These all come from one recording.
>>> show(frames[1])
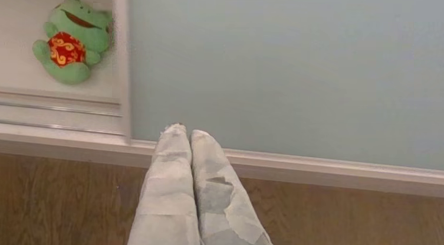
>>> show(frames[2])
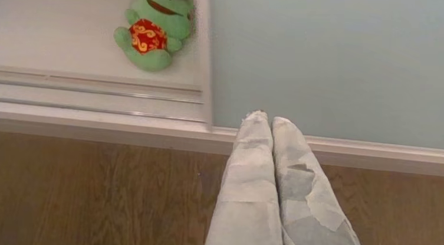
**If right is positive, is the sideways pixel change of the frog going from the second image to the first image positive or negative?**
negative

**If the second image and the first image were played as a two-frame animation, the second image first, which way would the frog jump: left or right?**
left

